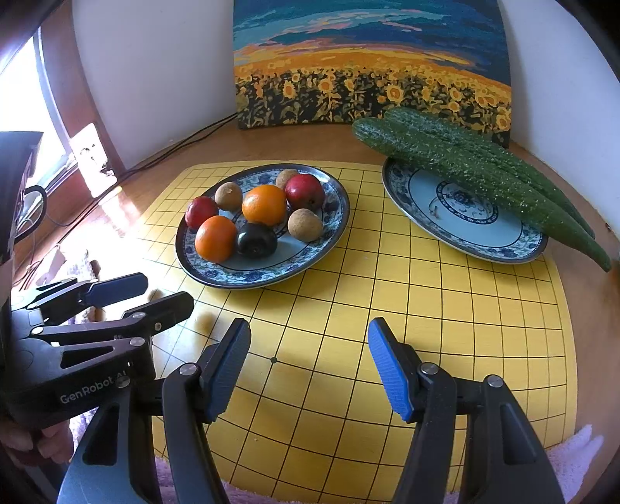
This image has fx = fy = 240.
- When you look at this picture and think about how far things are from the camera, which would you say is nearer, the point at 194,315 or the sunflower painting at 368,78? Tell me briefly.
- The nearer one is the point at 194,315.
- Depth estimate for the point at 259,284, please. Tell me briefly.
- It's roughly 0.143 m from the lens.
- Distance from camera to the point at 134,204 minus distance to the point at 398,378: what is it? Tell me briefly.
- Depth difference is 0.206 m.
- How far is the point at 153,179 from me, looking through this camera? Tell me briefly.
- Roughly 0.320 m from the viewpoint.
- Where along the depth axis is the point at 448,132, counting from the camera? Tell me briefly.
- 0.185 m, roughly.
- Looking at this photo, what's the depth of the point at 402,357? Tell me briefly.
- I'd estimate 0.080 m.
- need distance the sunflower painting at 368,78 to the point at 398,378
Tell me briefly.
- They're about 0.393 m apart.
